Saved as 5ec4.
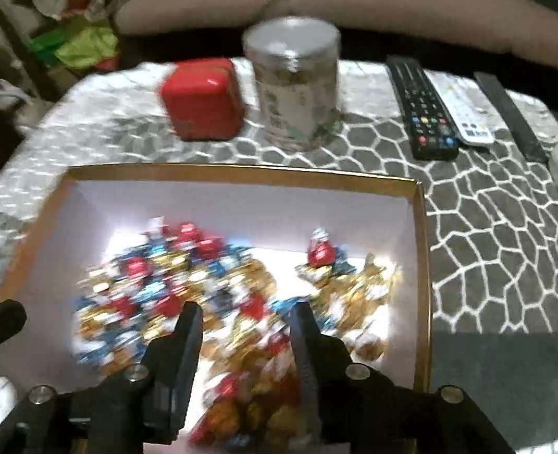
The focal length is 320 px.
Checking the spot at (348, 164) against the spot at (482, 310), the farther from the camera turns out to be the spot at (348, 164).
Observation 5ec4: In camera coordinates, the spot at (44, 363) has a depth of 18.1 centimetres.
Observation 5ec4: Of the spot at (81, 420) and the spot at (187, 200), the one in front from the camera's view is the spot at (81, 420).
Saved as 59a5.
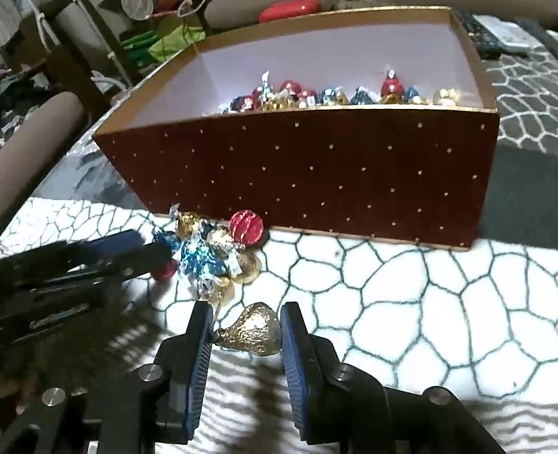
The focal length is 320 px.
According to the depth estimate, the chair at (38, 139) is 74.5 centimetres from the camera.
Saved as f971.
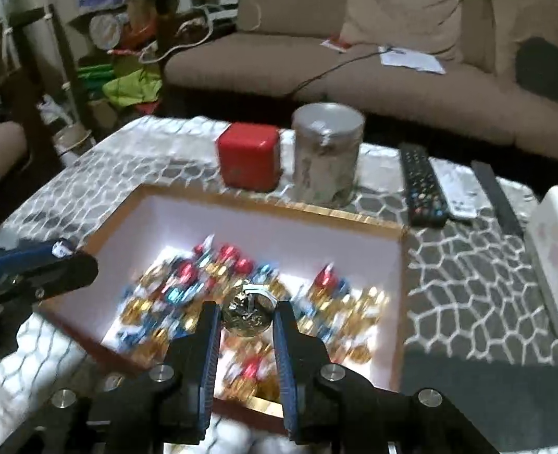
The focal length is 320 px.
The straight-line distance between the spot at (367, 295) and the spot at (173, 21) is 125.3 centimetres.
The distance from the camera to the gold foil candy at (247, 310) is 12.4 centimetres.
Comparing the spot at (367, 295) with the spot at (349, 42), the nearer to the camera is the spot at (367, 295).
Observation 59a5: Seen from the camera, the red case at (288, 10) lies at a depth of 34.3 centimetres.
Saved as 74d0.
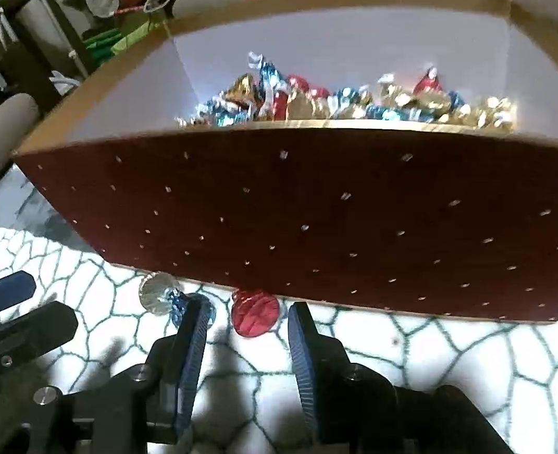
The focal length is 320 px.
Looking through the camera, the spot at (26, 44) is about 97.1 centimetres away.
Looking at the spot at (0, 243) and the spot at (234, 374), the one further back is the spot at (0, 243).
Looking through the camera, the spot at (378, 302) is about 12.4 centimetres away.
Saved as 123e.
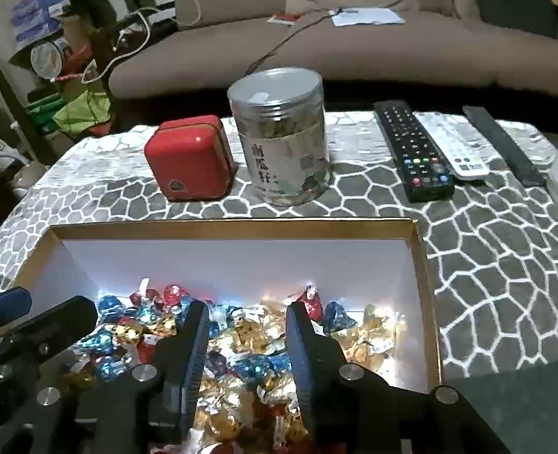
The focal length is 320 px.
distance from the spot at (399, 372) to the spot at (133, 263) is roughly 19.3 centimetres
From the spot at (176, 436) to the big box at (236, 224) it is 12.5 centimetres.
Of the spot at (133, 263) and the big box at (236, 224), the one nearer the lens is the big box at (236, 224).
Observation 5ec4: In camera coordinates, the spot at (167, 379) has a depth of 7.3 centimetres.
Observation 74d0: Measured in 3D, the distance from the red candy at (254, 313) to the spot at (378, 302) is 5.3 centimetres.
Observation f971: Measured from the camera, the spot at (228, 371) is 24.4 centimetres away.
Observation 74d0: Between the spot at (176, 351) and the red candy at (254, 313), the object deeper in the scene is the red candy at (254, 313).
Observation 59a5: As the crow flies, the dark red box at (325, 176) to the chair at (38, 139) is 97.6 centimetres.
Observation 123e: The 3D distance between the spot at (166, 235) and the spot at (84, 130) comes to 130.8 centimetres.
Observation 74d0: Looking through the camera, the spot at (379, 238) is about 8.9 centimetres away.
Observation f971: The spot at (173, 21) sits 104.0 centimetres from the camera.
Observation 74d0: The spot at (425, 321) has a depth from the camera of 12.4 centimetres.
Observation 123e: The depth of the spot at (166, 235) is 18.9 centimetres.
